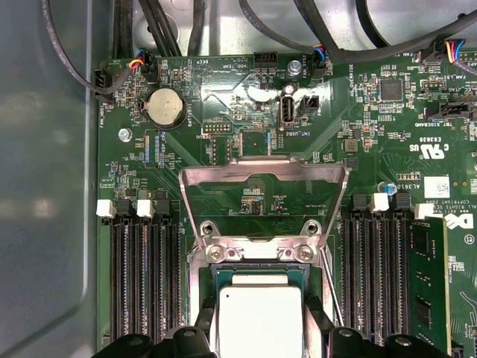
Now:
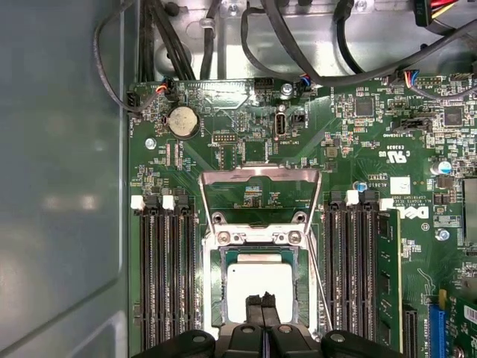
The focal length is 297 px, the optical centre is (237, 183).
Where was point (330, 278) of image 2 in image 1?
[350, 304]
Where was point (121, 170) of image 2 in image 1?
[88, 168]
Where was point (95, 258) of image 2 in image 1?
[45, 282]
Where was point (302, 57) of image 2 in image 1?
[318, 19]
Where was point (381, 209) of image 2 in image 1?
[417, 217]
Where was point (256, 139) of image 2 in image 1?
[257, 130]
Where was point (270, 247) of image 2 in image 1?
[274, 266]
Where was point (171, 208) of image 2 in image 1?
[149, 215]
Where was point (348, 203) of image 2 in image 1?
[375, 210]
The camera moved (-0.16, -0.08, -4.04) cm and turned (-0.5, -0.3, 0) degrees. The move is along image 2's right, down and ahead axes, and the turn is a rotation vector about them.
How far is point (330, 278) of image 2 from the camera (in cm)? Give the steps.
Same point in image 1: (350, 304)
Lens distortion: small
With the camera's turn undone = (350, 304) rotated by (0.5, 0.3, 0) degrees = (351, 301)
Shift in y = 301 - 278 = 23 px
Pixels from centre = 301 - 183 = 118 px
Depth = (focal length · move down - pixels from centre · move ahead) / shift = (297 · (-0.08) - 118 · (-4.04)) / 23 = (-23.76 - (-476.72)) / 23 = 452.96 / 23 = 19.7 cm
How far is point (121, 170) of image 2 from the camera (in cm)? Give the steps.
Same point in image 1: (88, 168)
Lens distortion: small
With the camera's turn undone = (88, 168) rotated by (0.5, 0.3, 0) degrees = (90, 165)
Shift in x = 90 - 121 = -31 px
Pixels from centre = 90 - 237 = -147 px
Depth = (focal length · move right - pixels from centre · move ahead) / shift = (297 · (-0.16) - (-147) · (-4.04)) / (-31) = (-47.52 - 593.88) / (-31) = -641.4 / (-31) = 20.7 cm
